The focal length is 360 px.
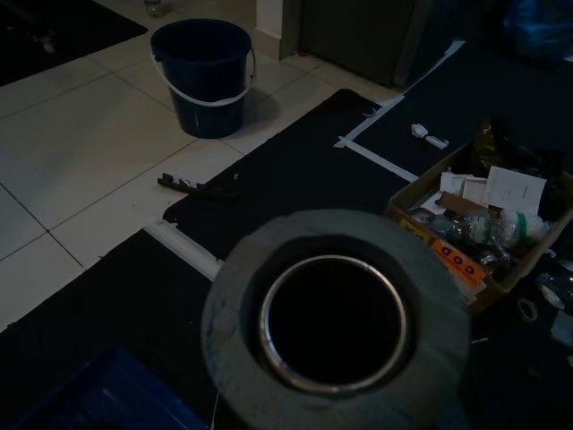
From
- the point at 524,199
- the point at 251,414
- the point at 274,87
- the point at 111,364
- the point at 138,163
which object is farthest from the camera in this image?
the point at 274,87

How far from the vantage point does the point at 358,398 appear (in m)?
0.14

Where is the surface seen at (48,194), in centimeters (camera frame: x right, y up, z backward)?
(-70.3, 5.6, -107.7)

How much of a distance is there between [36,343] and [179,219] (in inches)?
16.63

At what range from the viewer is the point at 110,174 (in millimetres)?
1142

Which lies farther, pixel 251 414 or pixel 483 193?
pixel 483 193

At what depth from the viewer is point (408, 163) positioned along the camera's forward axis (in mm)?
1232

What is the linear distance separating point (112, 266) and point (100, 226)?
0.519ft

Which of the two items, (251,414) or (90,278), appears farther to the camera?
(90,278)

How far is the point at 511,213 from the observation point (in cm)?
90.7

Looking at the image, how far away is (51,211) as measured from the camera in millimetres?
1037

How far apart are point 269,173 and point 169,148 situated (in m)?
0.36

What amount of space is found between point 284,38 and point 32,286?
1328 millimetres

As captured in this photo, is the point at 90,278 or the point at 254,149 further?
the point at 254,149

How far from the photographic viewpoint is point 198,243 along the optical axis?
38.31 inches

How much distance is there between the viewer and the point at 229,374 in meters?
0.16

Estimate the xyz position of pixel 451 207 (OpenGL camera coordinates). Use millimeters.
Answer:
(422, 16, -933)

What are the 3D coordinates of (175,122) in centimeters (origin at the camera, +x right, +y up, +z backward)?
(-40.6, 33.2, -132.5)

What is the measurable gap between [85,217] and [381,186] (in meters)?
0.88

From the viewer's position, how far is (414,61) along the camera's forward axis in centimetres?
141.0

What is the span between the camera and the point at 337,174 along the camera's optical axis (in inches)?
46.14

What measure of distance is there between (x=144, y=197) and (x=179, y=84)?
360 mm

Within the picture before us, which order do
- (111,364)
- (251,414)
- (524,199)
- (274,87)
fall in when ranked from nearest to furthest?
(251,414) → (111,364) → (524,199) → (274,87)
